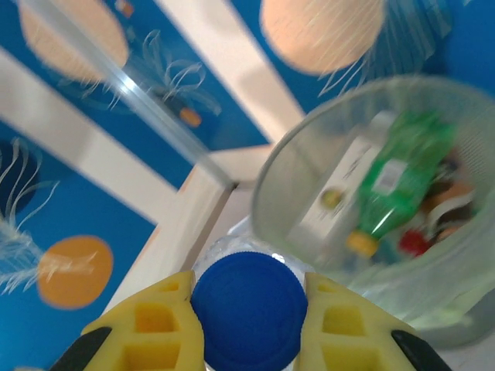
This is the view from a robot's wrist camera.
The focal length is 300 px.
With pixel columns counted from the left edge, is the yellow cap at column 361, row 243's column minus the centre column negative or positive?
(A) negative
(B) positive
B
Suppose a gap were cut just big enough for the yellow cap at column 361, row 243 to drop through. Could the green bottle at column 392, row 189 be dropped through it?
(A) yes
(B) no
B
